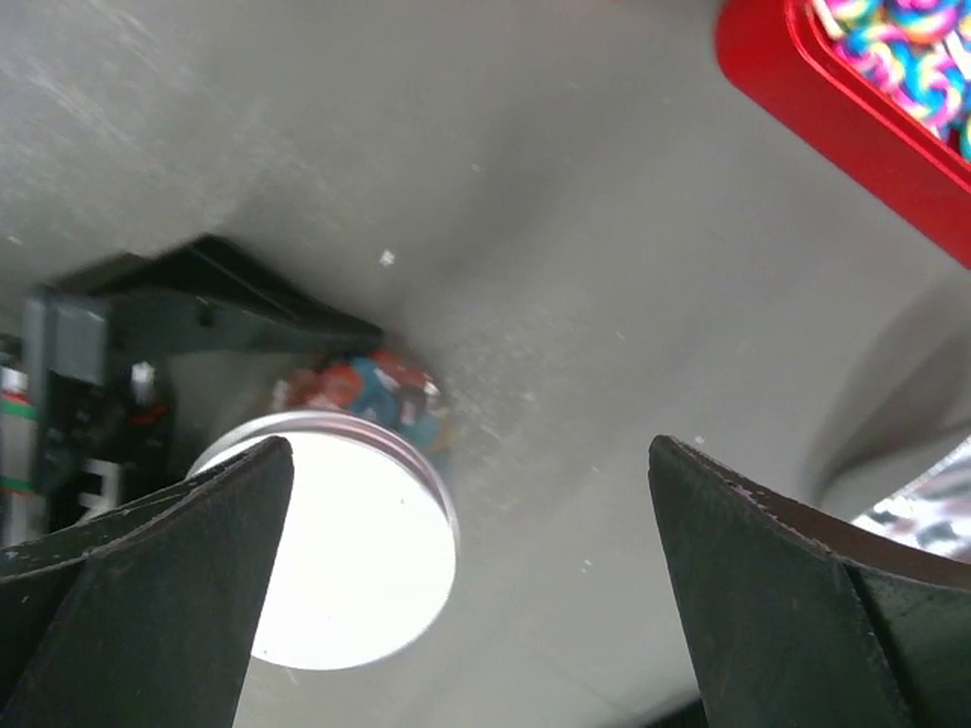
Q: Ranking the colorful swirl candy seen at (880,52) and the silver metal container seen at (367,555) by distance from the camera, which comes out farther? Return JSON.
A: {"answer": "colorful swirl candy"}
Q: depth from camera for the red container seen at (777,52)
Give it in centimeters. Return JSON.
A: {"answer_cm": 19.6}
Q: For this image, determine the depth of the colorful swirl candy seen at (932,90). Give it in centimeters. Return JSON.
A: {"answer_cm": 22.3}
